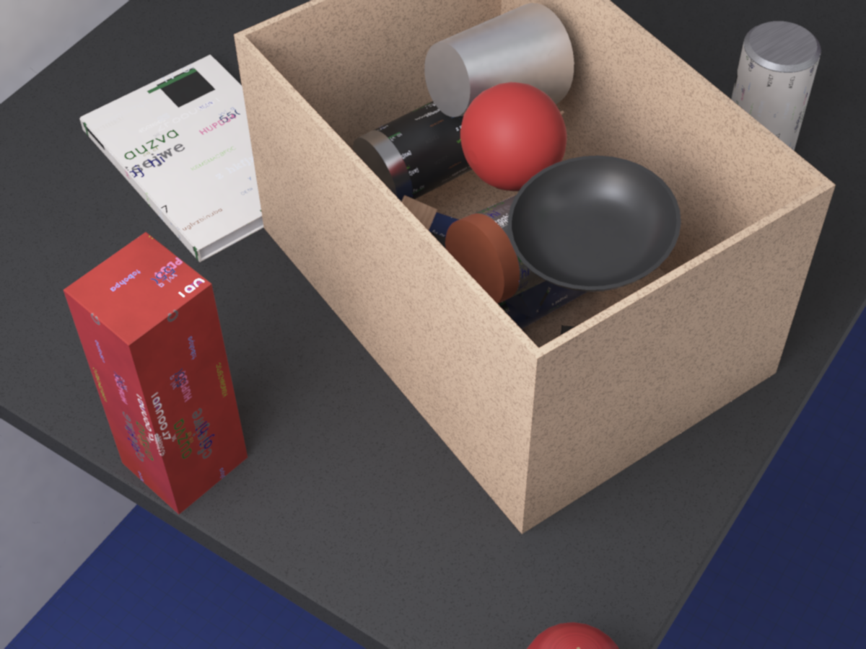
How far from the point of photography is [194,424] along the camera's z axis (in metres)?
0.99

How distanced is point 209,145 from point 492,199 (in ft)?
0.87

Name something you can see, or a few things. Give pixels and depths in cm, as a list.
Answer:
- cup (501, 58): 108.5 cm
- box (160, 369): 92.4 cm

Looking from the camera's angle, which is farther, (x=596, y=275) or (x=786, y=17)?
(x=786, y=17)

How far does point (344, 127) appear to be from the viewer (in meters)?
1.20

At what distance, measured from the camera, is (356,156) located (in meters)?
0.98

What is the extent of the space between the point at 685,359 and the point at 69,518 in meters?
1.11

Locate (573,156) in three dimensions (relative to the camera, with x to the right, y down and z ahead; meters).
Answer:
(0.125, -0.149, 1.230)

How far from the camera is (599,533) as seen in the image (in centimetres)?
103.7

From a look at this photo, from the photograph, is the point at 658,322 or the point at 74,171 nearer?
the point at 658,322

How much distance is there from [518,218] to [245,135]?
381 mm

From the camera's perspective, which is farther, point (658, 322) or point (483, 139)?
point (483, 139)

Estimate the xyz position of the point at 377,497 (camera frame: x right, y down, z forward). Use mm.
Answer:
(-43, 132, 1058)

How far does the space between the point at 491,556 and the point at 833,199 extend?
48.2 centimetres

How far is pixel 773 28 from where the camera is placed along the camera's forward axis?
1208 mm

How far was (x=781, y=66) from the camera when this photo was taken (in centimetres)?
117.9

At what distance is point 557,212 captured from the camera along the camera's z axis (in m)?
1.02

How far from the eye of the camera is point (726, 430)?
109.4cm
